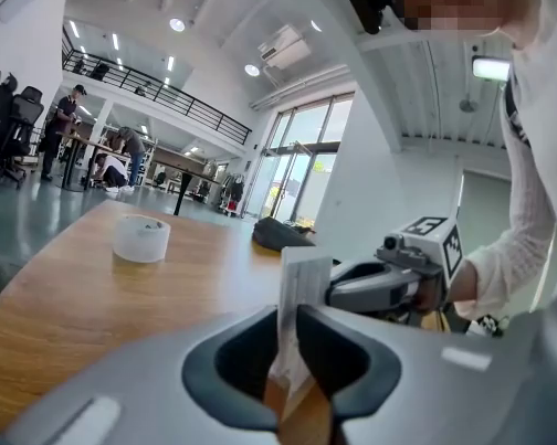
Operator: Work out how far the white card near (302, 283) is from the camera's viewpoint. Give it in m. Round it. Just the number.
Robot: 0.1
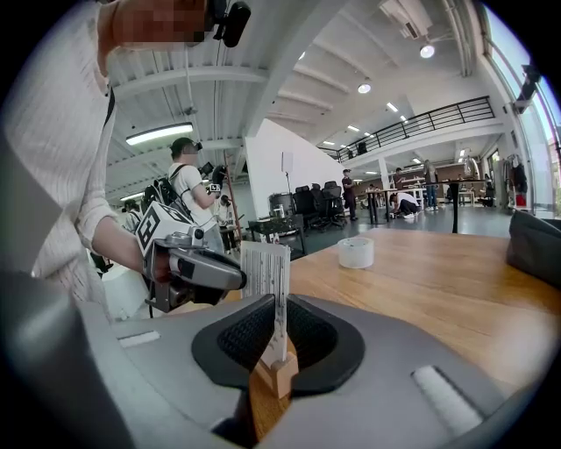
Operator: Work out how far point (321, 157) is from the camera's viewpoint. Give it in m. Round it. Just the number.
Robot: 3.8
